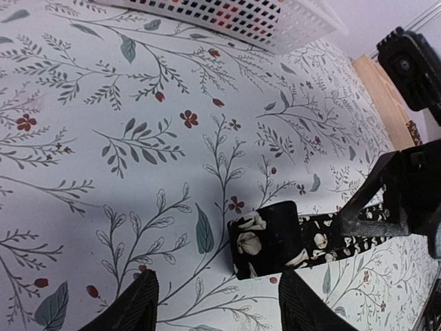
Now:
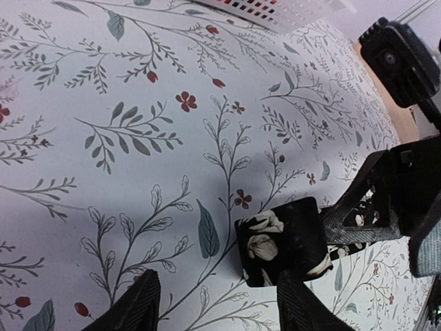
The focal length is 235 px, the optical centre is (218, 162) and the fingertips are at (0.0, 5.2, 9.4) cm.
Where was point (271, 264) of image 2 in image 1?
[256, 257]
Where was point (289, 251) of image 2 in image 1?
[270, 245]
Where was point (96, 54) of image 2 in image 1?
[111, 75]
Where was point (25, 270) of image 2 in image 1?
[46, 255]
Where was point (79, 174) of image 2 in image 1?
[96, 178]
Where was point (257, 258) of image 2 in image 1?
[245, 253]
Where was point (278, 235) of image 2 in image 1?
[261, 232]
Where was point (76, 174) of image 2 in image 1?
[94, 177]
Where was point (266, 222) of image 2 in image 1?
[252, 221]
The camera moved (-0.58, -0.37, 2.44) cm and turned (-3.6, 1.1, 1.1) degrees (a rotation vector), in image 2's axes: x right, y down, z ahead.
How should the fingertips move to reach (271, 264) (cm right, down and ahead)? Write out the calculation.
In image 1: (256, 257)
Lens distortion: noticeable, but triangulation still works here
Corrected for the turn = (256, 257) rotated by (3.6, -1.1, -1.1) degrees = (252, 239)
Disparity in y = 239 − 264 = -25 px
Pixels from centre = 239 − 162 = 77 px
Depth = (focal length × move down − pixels from centre × move ahead) ÷ disparity = (235 × (-0.37) − 77 × 2.44) ÷ (-25) = (-86.95 − 187.88) ÷ (-25) = -274.83 ÷ (-25) = 11.0 cm
Right of the camera ≈ 2.7 cm
Down from the camera ≈ 5.2 cm
Offset = (right, down, depth) − fingertips = (2.7, 5.2, 11.0) − (0.0, 5.2, 9.4) = (2.7, 0.0, 1.6) cm
Between the fingers? maybe
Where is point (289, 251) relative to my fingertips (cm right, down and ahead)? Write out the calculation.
In image 1: (270, 245)
Lens distortion: noticeable, but triangulation still works here
Corrected for the turn = (270, 245) rotated by (3.6, -1.1, -1.1) degrees = (266, 227)
Disparity in y = 227 − 251 = -24 px
Pixels from centre = 227 − 162 = 65 px
Depth = (focal length × move down − pixels from centre × move ahead) ÷ disparity = (235 × (-0.37) − 65 × 2.44) ÷ (-24) = (-86.95 − 158.6) ÷ (-24) = -245.55 ÷ (-24) = 10.2 cm
Right of the camera ≈ 3.3 cm
Down from the camera ≈ 4.2 cm
Offset = (right, down, depth) − fingertips = (3.3, 4.2, 10.2) − (0.0, 5.2, 9.4) = (3.3, -1.0, 0.8) cm
Between the fingers? maybe
